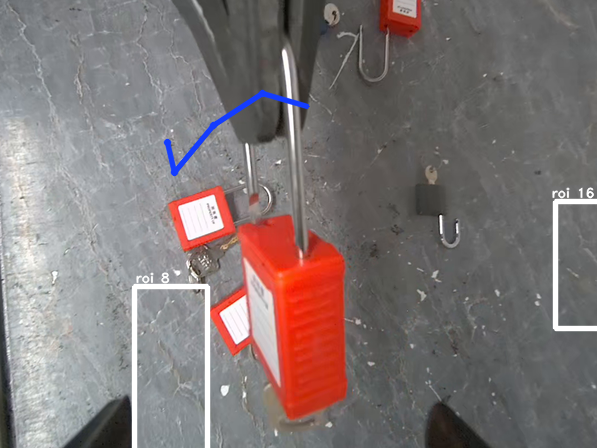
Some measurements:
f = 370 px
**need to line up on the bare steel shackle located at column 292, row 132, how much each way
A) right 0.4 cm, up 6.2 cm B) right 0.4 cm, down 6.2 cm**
A)

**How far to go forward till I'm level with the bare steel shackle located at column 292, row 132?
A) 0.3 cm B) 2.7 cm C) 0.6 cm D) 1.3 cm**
B)

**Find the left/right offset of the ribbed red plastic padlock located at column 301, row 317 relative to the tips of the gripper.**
right 0.7 cm

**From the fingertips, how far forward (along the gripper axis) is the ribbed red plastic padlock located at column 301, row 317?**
1.5 cm

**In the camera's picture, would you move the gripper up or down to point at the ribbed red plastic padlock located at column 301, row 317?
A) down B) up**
B)

